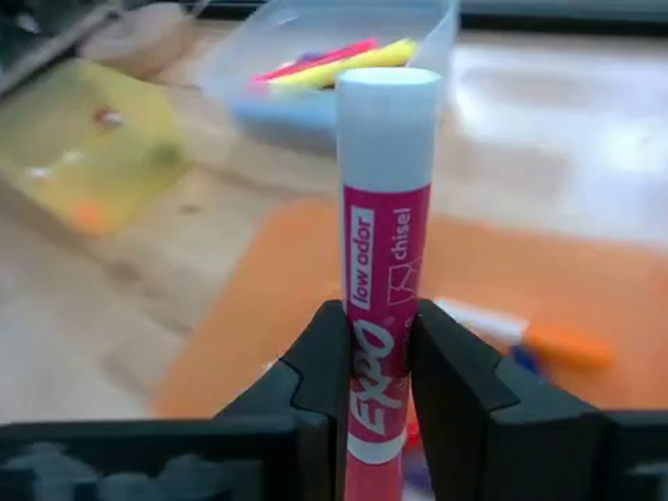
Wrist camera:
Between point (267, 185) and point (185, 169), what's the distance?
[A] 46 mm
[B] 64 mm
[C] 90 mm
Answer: C
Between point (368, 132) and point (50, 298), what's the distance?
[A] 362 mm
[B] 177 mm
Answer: A
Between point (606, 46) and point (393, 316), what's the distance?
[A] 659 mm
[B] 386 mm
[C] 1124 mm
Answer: B
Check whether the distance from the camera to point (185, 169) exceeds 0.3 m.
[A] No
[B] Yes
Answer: B
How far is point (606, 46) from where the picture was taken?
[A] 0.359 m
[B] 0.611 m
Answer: A
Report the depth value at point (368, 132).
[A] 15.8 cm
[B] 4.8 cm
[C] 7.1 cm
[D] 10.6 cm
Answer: C
